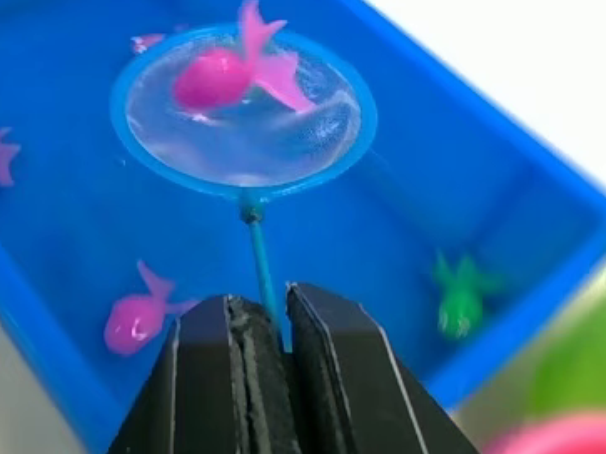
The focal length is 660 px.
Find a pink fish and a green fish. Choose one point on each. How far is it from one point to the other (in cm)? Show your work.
Pink fish: at (136, 322), depth ≈ 23.3 cm
Green fish: at (461, 312), depth ≈ 25.3 cm
Difference in the image plane ≈ 12.4 cm
Depth difference = 25.3 − 23.3 = 2.0 cm
Distance = √(difference in the image plane² + depth difference²) = √(12.4² + 2.0²) = 12.6 cm
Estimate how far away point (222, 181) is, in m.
0.173
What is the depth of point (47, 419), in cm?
22.8
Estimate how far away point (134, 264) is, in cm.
25.3
